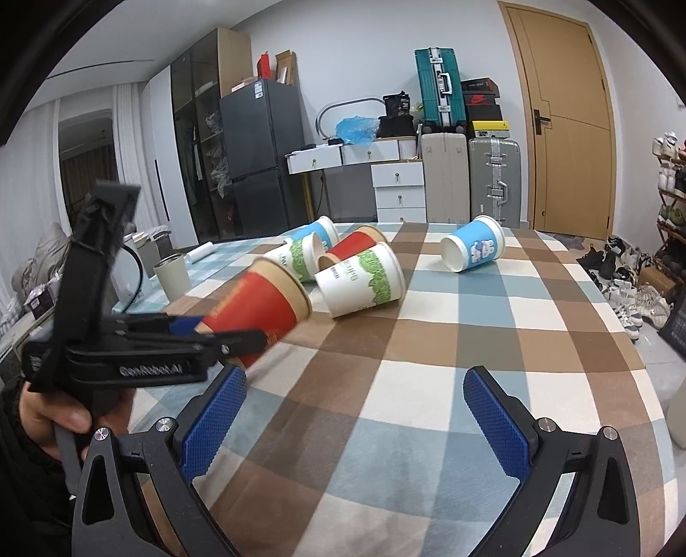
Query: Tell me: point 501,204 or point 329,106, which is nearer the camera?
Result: point 501,204
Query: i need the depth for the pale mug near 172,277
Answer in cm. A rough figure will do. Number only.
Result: 55
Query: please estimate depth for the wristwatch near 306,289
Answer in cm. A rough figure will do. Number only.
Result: Not found
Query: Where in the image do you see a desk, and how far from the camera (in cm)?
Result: 429,364, 23 centimetres
